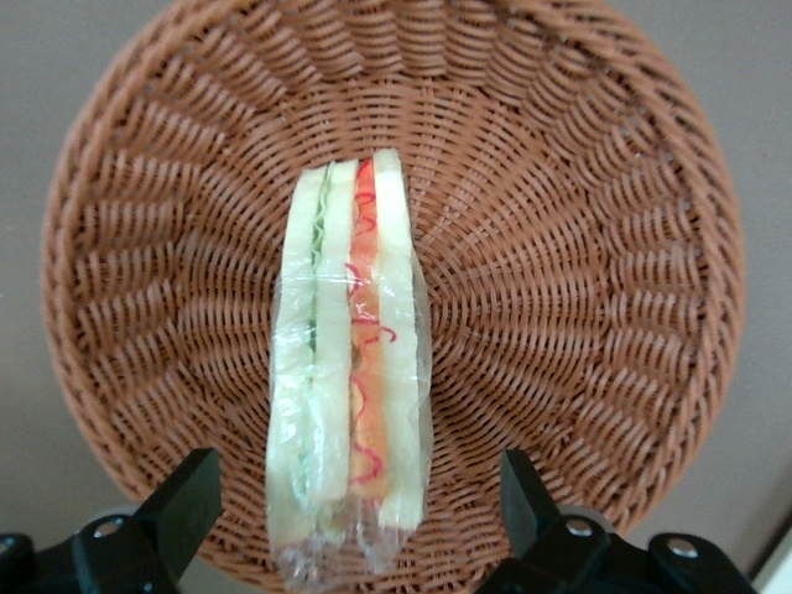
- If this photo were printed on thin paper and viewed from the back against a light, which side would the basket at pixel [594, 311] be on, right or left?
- Left.
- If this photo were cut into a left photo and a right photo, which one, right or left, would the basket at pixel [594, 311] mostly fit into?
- Right.
